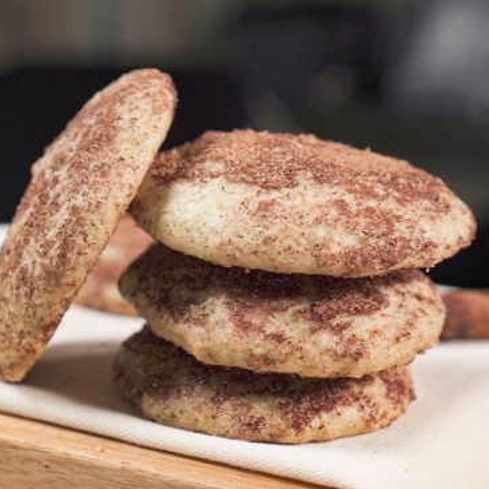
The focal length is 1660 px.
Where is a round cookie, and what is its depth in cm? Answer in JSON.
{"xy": [299, 206], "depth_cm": 36.2}
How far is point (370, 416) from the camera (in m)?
0.374
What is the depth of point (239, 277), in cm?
37.9
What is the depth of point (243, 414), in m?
0.370
